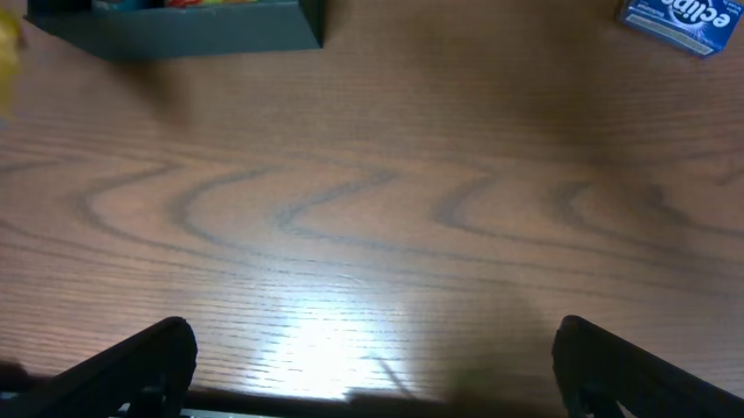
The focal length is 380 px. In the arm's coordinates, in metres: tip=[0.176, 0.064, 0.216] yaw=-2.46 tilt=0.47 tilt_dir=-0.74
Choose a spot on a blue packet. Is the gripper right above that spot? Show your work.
Blue packet: pixel (693, 23)
Where the gripper would land: (389, 258)
Gap right in the picture ≈ 0.229 m
Gap up in the picture ≈ 0.184 m
Picture right, in the arm's axes = (cos(yaw), sin(yaw)) = (cos(-2.46), sin(-2.46)) = (-0.777, -0.630)
Picture up, in the arm's axes = (-sin(yaw), cos(yaw)) = (0.630, -0.777)
Move = gap right × picture right + gap up × picture up = 0.229 × (-0.777, -0.630) + 0.184 × (0.630, -0.777) = (-0.062, -0.287) m
New position = tip + move = (0.176, 0.064) + (-0.062, -0.287) = (0.114, -0.223) m
Distance to move = √((-0.062)² + (-0.287)²) = 0.294 m
Lined up (within 0.02 m)? 0.294 ≥ 0.02, so no
